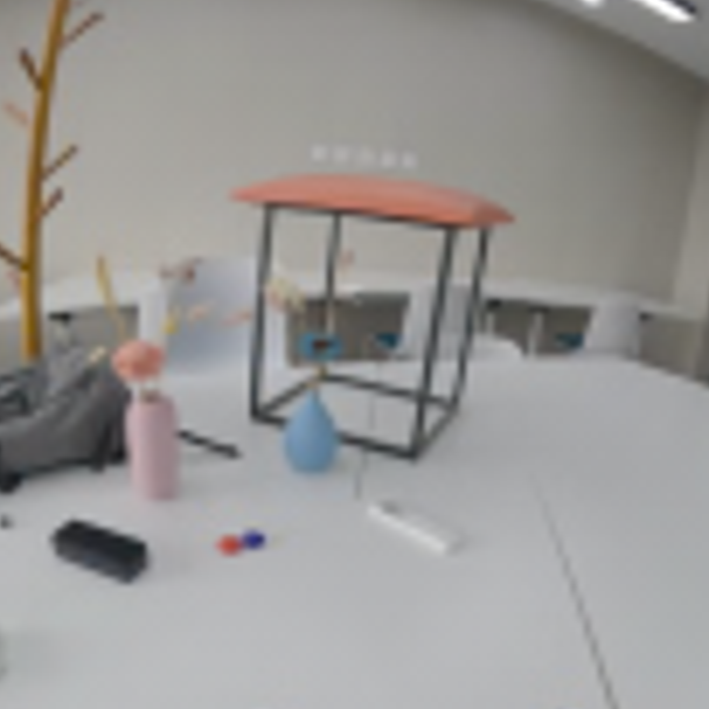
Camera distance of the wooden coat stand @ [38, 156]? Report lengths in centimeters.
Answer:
128.3 cm
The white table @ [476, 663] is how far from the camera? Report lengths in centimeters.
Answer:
57.6 cm
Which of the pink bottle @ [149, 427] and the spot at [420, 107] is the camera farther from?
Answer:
the spot at [420, 107]
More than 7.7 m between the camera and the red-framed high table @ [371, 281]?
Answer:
no
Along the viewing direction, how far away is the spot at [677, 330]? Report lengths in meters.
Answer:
4.428 m
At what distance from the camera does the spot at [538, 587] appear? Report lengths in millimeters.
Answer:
720 mm
